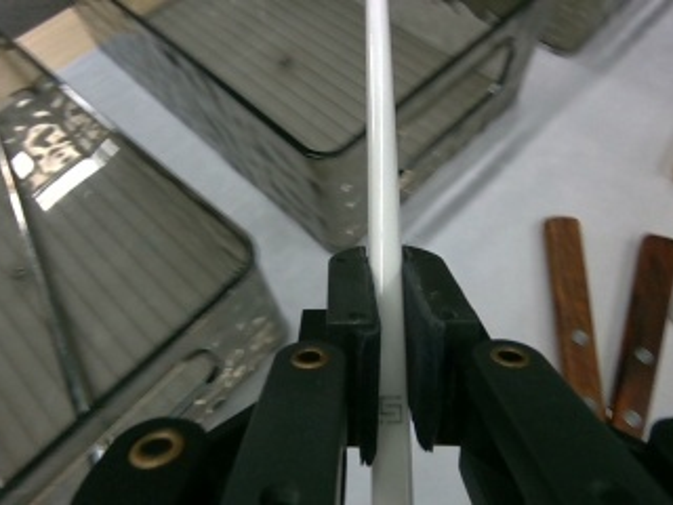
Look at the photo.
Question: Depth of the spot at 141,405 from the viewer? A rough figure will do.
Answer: The distance between the lens and the spot at 141,405 is 0.14 metres.

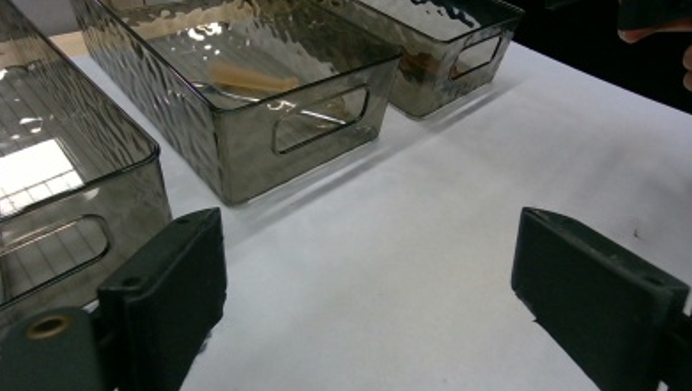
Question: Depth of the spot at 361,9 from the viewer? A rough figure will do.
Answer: The distance between the lens and the spot at 361,9 is 0.35 metres.

